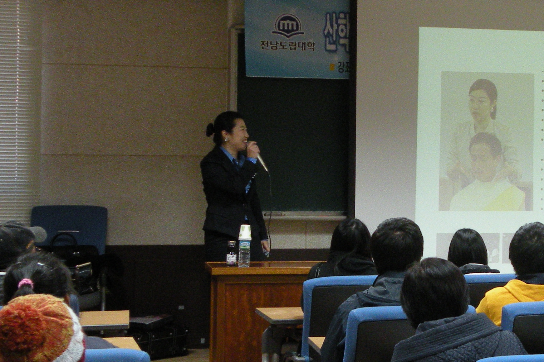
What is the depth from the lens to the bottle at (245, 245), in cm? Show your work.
Edge pixels: (245, 222), (243, 267)
Physical size across the line of sight ≈ 23.9 cm
Size in pixels = √((245 - 243)² + (267 - 222)²) = 45 px
Focal length ≈ 1380 px
Distance = focal length · physical size / size in pixels = 1380 · 23.9 / 45 = 732.9 cm
